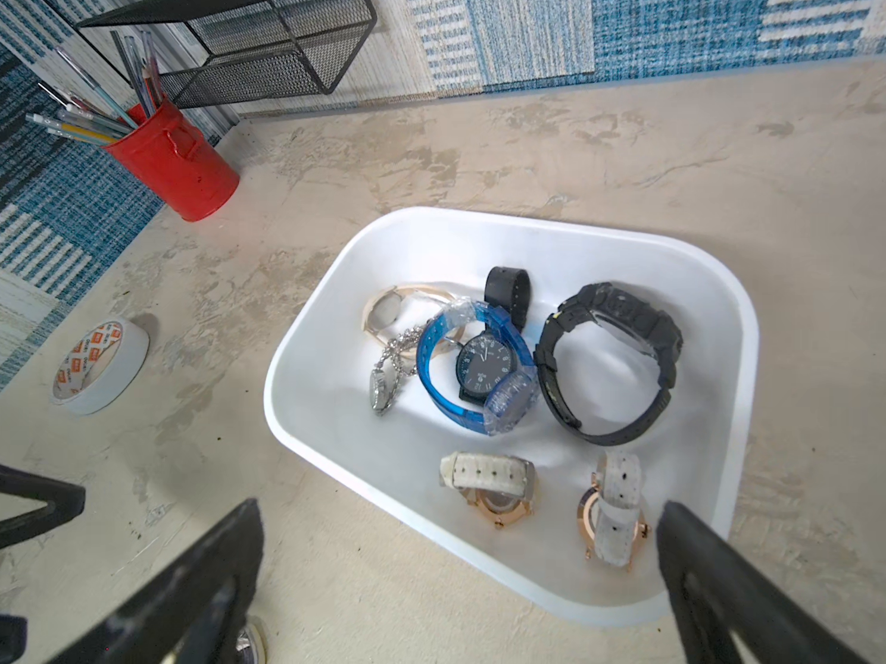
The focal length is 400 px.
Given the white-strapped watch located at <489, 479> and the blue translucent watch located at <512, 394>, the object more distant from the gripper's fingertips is the blue translucent watch.
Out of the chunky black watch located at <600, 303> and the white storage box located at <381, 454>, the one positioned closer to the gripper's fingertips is the chunky black watch.
